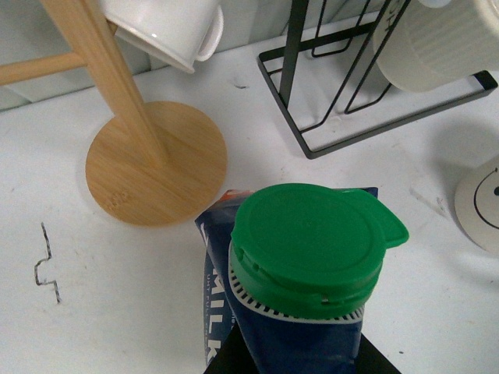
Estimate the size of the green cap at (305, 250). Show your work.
True size ~ 3.0 cm
Edges: (232, 244), (383, 258)
Size in the image = sqrt((383 - 232)**2 + (258 - 244)**2) = 152 px
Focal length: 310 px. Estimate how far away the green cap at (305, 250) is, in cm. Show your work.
Distance from the camera = focal length * true size / size in the image = 310 * 3.0 / 152 = 6.1 cm
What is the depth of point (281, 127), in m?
0.31
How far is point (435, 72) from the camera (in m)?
0.22
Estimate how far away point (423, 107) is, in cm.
32.0
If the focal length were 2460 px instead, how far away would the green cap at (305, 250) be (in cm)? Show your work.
Distance from the camera = focal length * true size / size in the image = 2460 * 3.0 / 152 = 48.6 cm
